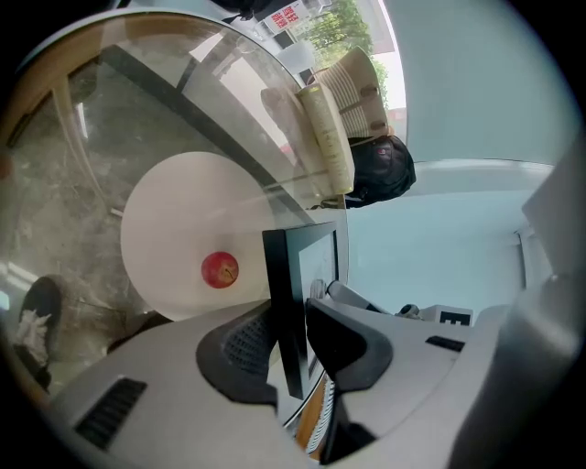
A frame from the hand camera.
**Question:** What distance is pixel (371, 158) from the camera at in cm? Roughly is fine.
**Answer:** 48 centimetres

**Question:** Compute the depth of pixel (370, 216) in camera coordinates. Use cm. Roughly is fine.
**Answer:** 95 centimetres

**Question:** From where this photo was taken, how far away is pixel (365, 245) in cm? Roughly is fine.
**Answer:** 148 centimetres

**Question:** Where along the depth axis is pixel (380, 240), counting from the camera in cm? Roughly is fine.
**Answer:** 133 centimetres

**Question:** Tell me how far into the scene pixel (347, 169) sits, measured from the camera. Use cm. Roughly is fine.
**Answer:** 27 centimetres

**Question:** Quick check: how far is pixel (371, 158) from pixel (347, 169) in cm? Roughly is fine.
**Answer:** 33 centimetres

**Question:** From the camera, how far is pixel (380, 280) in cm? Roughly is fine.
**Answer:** 146 centimetres

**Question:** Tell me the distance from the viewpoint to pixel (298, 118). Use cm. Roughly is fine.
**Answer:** 23 centimetres

